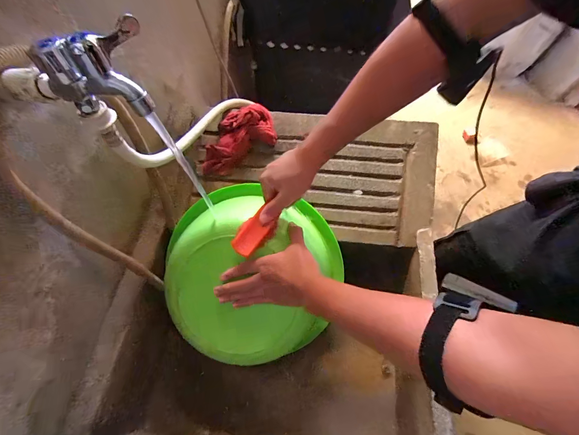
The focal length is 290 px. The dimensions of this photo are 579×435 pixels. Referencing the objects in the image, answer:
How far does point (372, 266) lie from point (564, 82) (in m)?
1.861

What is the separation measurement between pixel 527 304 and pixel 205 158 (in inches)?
24.28

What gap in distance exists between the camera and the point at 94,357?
52.8cm

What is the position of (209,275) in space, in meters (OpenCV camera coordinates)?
(-0.140, 0.102, 0.513)

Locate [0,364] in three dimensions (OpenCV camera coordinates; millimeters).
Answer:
(-437, 223, 445)

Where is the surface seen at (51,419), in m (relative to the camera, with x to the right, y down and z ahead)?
(-0.377, 0.320, 0.466)

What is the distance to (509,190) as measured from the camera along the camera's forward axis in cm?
148.6

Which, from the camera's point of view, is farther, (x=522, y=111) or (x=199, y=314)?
(x=522, y=111)

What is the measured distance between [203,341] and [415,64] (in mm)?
526

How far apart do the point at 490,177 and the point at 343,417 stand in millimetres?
1445

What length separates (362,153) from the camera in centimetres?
63.1

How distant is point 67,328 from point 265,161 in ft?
1.564

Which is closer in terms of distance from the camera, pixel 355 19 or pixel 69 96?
pixel 69 96

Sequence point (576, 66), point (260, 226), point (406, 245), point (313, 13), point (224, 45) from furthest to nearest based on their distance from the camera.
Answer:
point (576, 66) → point (224, 45) → point (313, 13) → point (406, 245) → point (260, 226)

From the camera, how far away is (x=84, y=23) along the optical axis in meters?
0.695

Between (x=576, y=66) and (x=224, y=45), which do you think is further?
(x=576, y=66)

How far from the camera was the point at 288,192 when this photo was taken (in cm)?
45.7

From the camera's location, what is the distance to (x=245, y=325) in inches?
20.08

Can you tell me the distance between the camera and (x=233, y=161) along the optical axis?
0.635 metres

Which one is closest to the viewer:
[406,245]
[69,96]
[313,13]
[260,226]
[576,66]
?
[69,96]

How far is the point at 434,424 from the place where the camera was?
1.515 ft

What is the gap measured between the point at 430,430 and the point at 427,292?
0.709 ft

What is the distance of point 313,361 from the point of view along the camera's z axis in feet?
2.224
